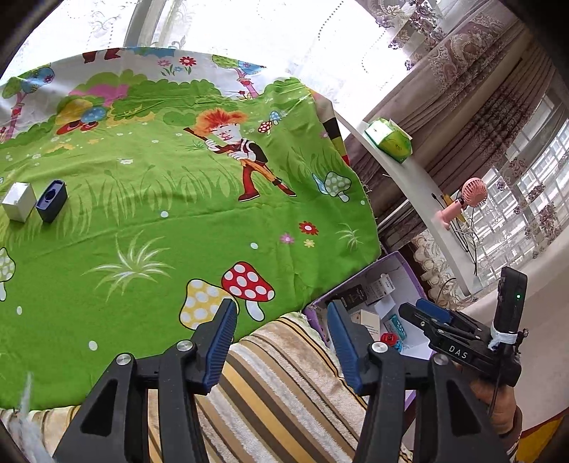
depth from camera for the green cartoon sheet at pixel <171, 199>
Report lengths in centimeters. 26.0 cm, roughly.
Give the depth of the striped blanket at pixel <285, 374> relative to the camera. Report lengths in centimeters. Maybe 15.5 cm.
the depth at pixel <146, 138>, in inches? Somewhere near 11.7 in.
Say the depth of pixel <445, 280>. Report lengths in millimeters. That's 1306 mm.
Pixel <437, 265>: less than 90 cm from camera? No
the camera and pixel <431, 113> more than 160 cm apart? No
